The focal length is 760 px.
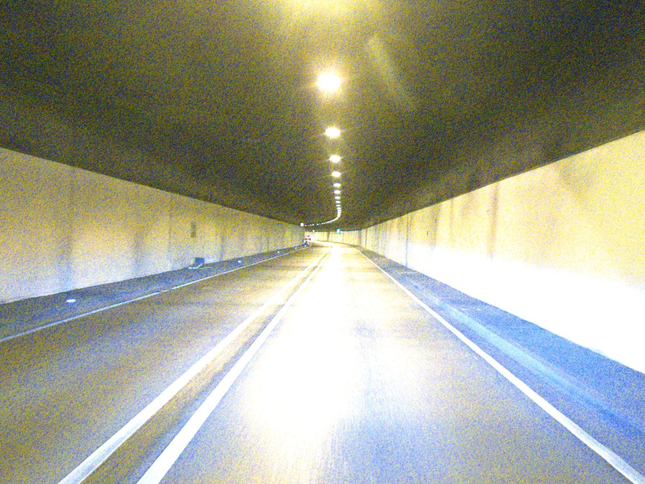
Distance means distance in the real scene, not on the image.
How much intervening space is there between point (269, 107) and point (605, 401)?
15.1 m

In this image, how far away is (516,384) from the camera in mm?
8397

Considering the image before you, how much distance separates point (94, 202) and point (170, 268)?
28.9 ft

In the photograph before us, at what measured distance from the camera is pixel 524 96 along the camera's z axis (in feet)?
47.7

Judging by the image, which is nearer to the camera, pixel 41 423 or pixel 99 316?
pixel 41 423

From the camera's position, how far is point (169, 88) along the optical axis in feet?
59.9

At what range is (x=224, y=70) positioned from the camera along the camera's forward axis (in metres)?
16.1

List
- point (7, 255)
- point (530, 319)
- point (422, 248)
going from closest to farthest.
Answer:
point (530, 319), point (7, 255), point (422, 248)

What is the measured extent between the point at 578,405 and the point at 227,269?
28.1 meters

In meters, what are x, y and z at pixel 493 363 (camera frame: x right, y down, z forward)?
(2.22, 1.51, 9.76)

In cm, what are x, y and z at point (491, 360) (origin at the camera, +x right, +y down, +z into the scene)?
(225, 150, 998)

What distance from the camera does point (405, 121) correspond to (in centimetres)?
2228

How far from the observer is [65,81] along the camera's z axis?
54.8 ft

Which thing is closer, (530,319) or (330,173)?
(530,319)

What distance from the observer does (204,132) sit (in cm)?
2606

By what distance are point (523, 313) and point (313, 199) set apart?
179 feet

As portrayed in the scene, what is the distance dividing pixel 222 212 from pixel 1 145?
25.0m

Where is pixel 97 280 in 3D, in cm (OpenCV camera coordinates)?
(-566, 92, 1950)

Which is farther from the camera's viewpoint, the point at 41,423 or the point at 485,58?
the point at 485,58

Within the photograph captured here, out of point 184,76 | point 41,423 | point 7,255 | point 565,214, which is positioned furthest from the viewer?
point 184,76

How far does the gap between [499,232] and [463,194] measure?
5.34 metres

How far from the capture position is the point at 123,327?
1326cm

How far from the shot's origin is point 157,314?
50.3 feet
